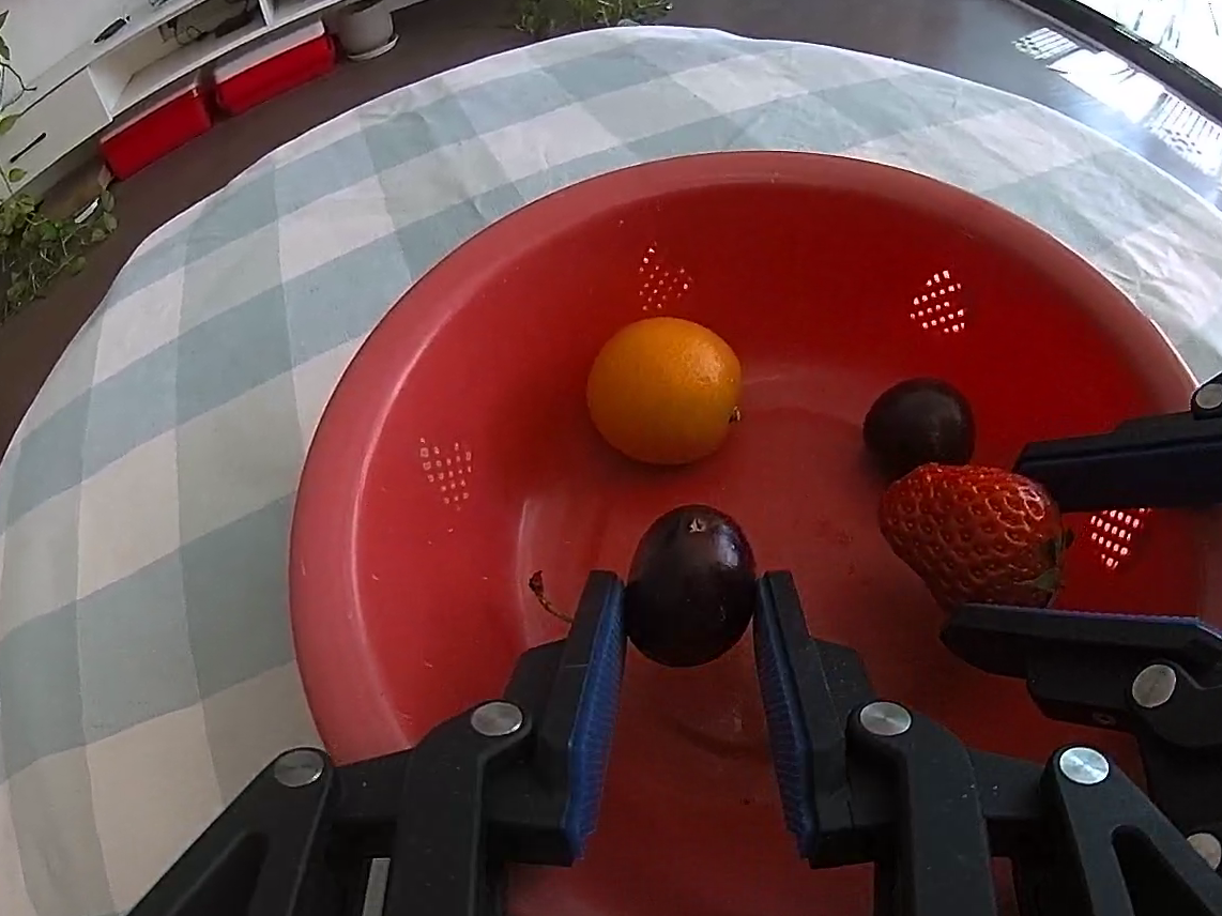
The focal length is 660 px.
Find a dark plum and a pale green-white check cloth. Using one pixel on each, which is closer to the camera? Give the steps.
Dark plum: at (692, 586), depth ≈ 11.6 cm
Pale green-white check cloth: at (173, 437), depth ≈ 18.9 cm
Compare the depths: 11.6 < 18.9
Answer: dark plum
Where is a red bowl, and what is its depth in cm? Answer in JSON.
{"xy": [409, 512], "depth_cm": 12.9}
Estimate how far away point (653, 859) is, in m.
0.102
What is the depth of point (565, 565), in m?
0.162
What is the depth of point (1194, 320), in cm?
21.4
